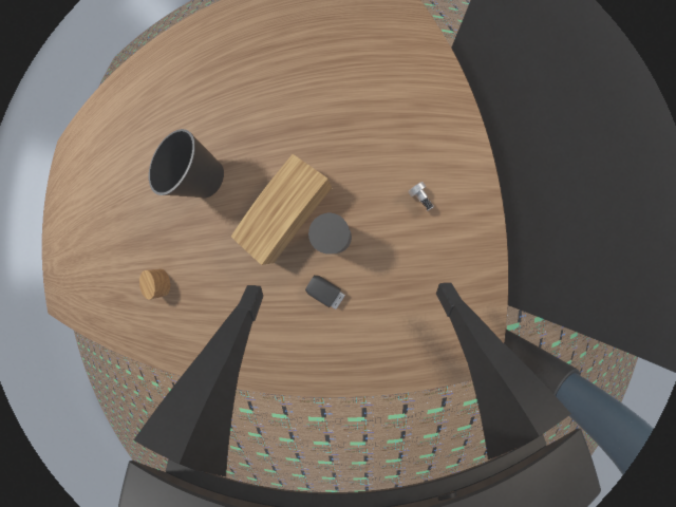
How far from the camera would you say the cylinder seen at (330, 233) is?

0.209 meters

What depth would a depth sensor at the camera report for the bolt seen at (420, 194)?

0.244 meters

Distance between the bolt seen at (420, 194) and the plug seen at (324, 292) please

0.161 meters

Depth of the cup seen at (175, 163) from the viewer?

0.243 meters

Who is nearer to the camera, the plug seen at (324, 292) or the point at (457, 467)?

the plug seen at (324, 292)

